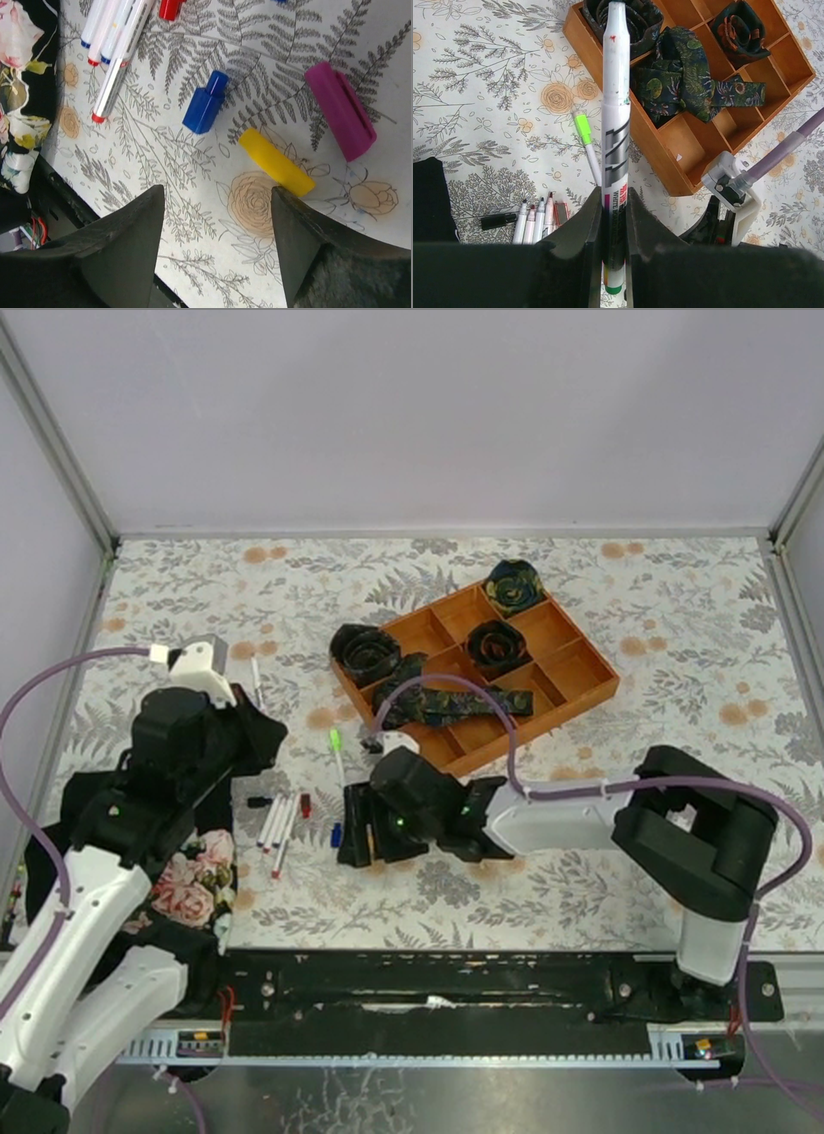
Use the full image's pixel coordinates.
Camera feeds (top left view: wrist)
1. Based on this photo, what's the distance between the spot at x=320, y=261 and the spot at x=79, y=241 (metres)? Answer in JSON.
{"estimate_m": 0.065}
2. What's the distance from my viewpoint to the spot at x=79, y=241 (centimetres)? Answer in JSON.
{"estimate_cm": 7.9}
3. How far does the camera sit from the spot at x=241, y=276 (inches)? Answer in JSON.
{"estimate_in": 7.1}
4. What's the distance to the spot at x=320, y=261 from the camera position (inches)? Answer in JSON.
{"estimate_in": 2.9}
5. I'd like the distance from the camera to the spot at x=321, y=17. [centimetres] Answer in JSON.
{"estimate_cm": 11.9}
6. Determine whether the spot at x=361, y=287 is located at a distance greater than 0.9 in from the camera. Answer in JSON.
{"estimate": true}
